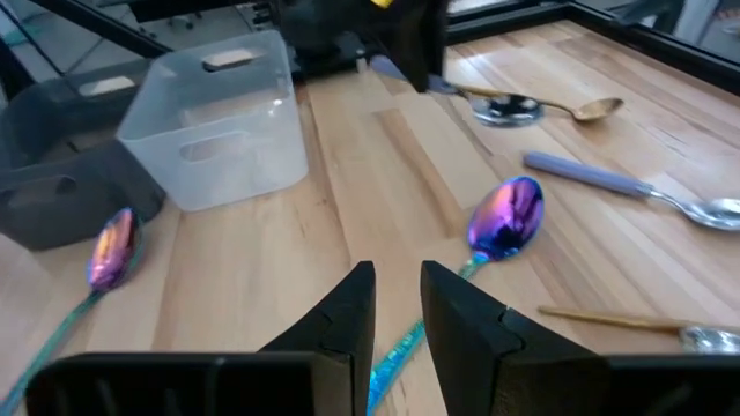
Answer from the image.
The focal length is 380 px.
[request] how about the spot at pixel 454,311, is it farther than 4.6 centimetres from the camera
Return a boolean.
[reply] true
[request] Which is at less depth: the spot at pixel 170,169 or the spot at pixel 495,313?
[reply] the spot at pixel 495,313
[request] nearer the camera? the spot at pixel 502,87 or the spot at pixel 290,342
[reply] the spot at pixel 290,342
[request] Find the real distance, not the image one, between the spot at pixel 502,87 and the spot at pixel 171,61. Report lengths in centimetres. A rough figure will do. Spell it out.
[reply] thirty-seven centimetres
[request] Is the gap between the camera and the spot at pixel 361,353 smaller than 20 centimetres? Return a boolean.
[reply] true
